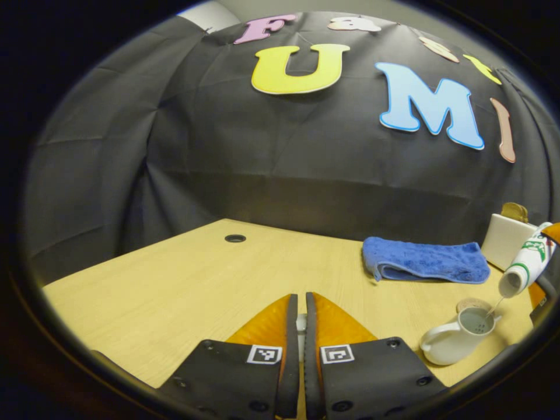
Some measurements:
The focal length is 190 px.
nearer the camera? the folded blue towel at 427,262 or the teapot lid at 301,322 the teapot lid
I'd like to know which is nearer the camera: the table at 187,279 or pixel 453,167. the table at 187,279
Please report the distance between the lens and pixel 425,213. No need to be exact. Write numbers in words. four hundred forty-six millimetres
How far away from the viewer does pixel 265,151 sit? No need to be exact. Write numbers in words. five hundred sixty-six millimetres
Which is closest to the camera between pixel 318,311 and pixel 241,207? pixel 318,311
